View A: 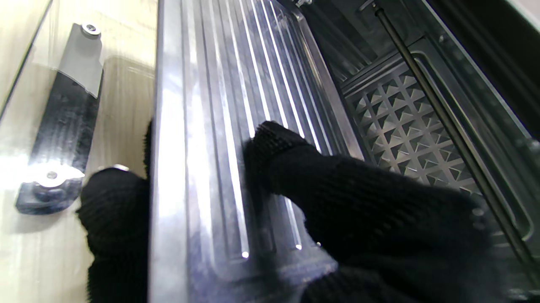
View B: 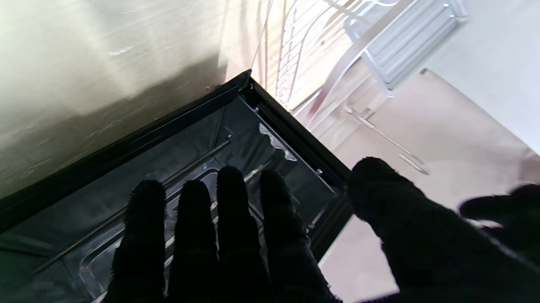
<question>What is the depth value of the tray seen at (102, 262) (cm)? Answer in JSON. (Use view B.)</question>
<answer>{"result_cm": 28.2}</answer>
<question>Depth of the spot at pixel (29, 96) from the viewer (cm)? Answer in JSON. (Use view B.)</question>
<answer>{"result_cm": 12.9}</answer>
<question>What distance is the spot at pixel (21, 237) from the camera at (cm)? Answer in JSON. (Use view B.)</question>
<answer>{"result_cm": 19.0}</answer>
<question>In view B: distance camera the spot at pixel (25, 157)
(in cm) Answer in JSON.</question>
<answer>{"result_cm": 15.5}</answer>
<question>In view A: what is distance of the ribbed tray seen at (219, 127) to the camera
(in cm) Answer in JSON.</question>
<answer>{"result_cm": 9.9}</answer>
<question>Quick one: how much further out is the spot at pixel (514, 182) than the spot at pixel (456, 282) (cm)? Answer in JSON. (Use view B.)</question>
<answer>{"result_cm": 60.7}</answer>
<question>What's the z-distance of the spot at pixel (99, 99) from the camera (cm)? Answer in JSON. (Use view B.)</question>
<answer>{"result_cm": 16.6}</answer>
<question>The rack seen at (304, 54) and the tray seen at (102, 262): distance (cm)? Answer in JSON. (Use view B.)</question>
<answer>{"result_cm": 41.6}</answer>
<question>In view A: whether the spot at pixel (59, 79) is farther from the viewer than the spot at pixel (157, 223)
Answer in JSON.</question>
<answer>{"result": true}</answer>
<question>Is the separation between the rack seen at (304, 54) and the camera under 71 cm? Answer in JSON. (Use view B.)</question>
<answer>{"result": true}</answer>
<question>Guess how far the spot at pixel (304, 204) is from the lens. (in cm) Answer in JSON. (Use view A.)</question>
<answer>{"result_cm": 6.9}</answer>
